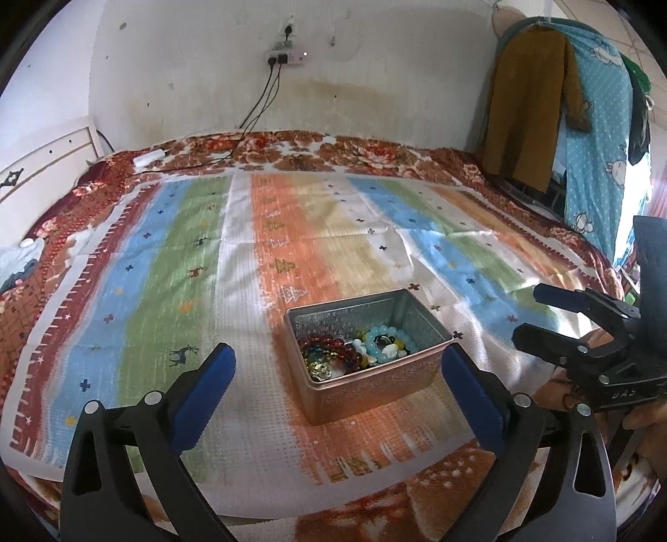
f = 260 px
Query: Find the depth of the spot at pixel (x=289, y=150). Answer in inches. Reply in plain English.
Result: The camera is 38.1 in from the spot at pixel (x=289, y=150).
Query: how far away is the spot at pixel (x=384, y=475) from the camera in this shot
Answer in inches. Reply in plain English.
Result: Its depth is about 6.4 in.
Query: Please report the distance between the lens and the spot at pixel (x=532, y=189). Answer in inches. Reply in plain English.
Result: Roughly 40.1 in.
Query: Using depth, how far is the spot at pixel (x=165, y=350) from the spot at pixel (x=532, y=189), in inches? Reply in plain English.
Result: That's roughly 61.2 in.
